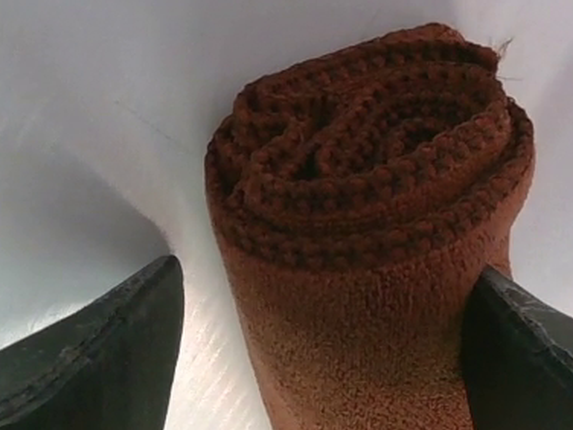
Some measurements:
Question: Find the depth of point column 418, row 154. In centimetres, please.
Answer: Roughly 12.0cm.

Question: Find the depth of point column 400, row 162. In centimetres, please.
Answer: The depth is 11.9cm.

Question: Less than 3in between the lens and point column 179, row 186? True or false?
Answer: false

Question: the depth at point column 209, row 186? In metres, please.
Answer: Somewhere near 0.136m.

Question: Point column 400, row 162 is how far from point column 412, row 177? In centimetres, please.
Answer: It's about 0.4cm.

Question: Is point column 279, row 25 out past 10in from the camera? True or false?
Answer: false

